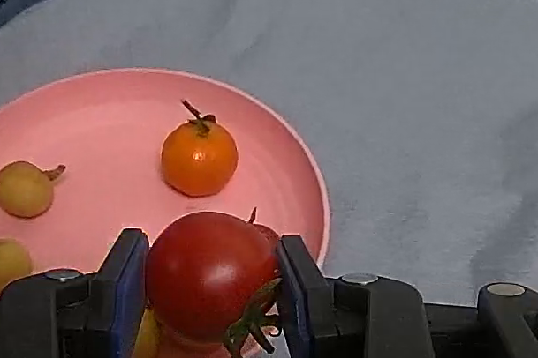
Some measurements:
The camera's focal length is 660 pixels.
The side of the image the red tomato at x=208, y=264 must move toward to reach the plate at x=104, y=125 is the left.
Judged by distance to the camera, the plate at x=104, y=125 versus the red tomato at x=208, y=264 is farther.
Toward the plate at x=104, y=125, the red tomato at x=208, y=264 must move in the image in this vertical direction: up.
